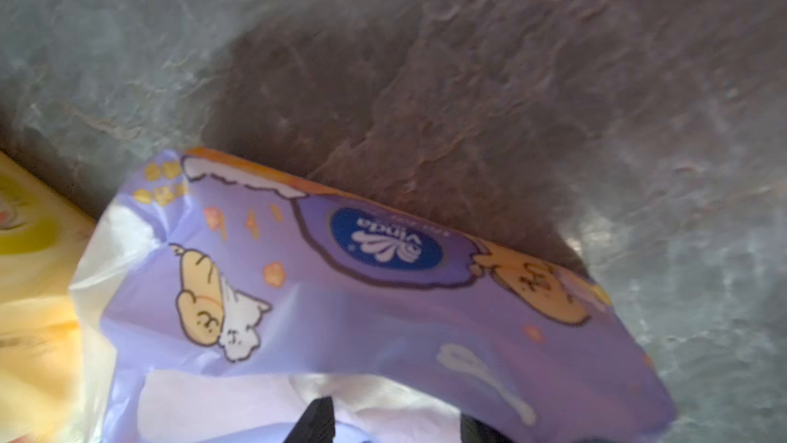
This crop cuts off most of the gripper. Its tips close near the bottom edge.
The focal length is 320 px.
Q1. What's the left-right and up-down distance between where the gripper is pointing and the pale yellow-orange pack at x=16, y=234? Use meters. No need to be exact. Leave out the unit. Use signs: + is right and down.
A1. [-0.13, -0.04]

Q2. How far must you still advance to be level with the pale yellow-orange pack? Use meters. No need to be exact. Leave out the unit.
A2. 0.03

